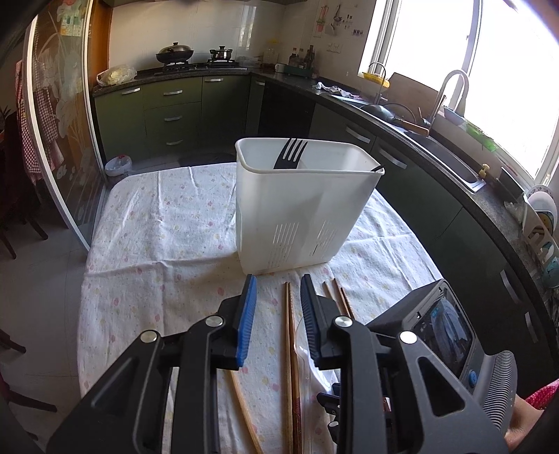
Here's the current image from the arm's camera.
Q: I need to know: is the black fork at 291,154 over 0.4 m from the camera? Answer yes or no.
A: No
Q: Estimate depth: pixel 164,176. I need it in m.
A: 0.390
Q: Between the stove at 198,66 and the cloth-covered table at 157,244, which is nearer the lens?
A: cloth-covered table
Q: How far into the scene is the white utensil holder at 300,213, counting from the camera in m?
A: 0.203
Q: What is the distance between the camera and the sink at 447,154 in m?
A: 0.751
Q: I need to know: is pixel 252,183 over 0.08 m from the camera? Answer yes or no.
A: Yes
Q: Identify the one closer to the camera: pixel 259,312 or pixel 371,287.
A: pixel 259,312
